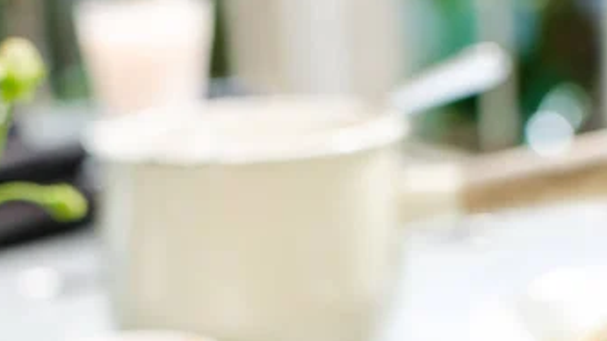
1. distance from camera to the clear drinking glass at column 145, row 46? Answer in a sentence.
The scene depth at the clear drinking glass at column 145, row 46 is 1.47 meters.
